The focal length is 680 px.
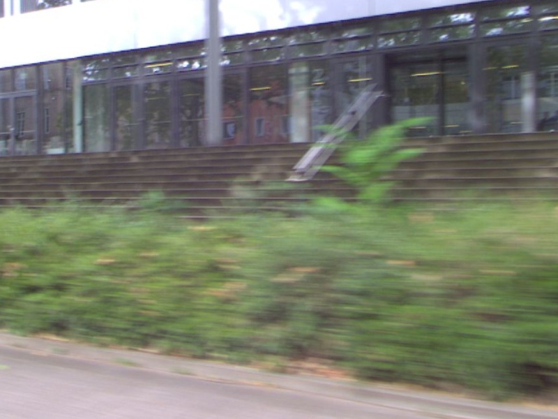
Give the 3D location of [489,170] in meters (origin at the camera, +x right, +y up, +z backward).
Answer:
(3.35, 0.61, -11.41)

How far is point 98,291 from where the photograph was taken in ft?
18.7

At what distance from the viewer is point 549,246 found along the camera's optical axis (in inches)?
170

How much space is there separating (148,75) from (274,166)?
910 cm

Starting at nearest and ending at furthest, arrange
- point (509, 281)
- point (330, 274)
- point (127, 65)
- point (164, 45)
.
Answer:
point (509, 281), point (330, 274), point (164, 45), point (127, 65)

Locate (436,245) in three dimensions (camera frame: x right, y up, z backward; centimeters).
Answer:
(107, -24, -488)

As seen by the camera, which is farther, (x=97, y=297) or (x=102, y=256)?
(x=102, y=256)

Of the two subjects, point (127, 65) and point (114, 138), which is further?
point (127, 65)

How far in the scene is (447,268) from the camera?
14.7 ft

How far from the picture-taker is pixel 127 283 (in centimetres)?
567

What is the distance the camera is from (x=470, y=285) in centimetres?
429

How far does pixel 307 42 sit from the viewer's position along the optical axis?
64.4ft

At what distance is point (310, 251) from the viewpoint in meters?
5.07

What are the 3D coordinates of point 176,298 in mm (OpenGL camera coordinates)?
(-810, -670, -5355)

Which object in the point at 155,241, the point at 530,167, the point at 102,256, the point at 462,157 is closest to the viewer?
the point at 155,241

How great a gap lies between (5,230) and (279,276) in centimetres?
423

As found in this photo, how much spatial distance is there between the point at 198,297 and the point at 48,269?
1570mm

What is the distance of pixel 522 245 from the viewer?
4.32m

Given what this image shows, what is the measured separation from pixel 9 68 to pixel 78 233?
18.5 metres

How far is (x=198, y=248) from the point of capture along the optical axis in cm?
643

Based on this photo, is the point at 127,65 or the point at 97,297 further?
the point at 127,65

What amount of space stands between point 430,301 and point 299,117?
1545 cm

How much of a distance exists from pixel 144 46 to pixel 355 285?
17111 mm
